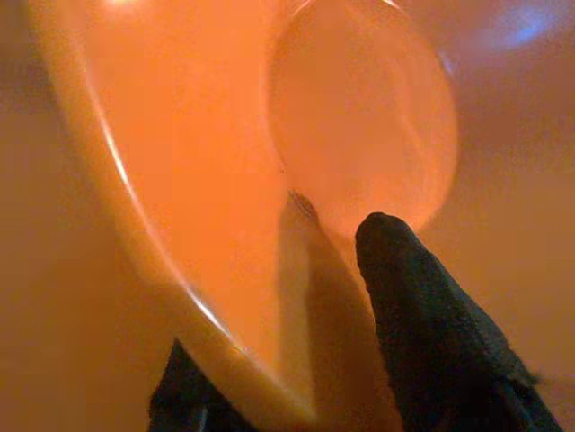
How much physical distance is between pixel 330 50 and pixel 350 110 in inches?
0.82

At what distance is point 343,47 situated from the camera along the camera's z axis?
0.402ft

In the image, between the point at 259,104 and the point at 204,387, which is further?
the point at 259,104

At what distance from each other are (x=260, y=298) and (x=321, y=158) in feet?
0.200

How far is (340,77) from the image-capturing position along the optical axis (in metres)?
0.120

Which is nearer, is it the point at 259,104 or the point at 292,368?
the point at 292,368

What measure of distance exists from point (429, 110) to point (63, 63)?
118 mm

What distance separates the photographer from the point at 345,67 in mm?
122

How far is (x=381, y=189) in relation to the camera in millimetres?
123

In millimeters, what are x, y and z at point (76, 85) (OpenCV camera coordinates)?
(-37, -23, 63)

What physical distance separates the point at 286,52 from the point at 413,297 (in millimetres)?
84

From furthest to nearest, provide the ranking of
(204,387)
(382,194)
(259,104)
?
(382,194), (259,104), (204,387)

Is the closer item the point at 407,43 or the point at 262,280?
the point at 262,280

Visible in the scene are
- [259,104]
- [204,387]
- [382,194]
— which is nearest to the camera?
[204,387]

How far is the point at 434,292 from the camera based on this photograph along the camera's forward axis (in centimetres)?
6.5

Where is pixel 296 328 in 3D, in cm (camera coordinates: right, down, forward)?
(0.1, 2.0, 6.6)

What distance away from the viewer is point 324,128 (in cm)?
11.5

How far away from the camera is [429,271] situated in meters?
0.069

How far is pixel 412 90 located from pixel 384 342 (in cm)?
10.1

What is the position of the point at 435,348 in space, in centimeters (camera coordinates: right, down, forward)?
(2.4, 2.1, 5.9)

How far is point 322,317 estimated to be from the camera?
0.073 meters

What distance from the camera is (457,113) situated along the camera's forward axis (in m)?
0.141

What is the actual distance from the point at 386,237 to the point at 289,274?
2.3 centimetres
